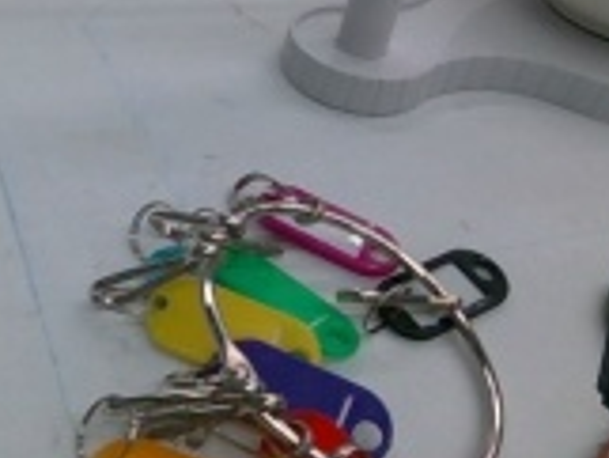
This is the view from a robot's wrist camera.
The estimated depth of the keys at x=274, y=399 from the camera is 18.6 centimeters.
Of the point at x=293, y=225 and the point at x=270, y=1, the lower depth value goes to the point at x=293, y=225.
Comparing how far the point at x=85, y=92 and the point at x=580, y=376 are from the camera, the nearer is the point at x=580, y=376.
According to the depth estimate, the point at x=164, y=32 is 33.5 centimeters from the camera.
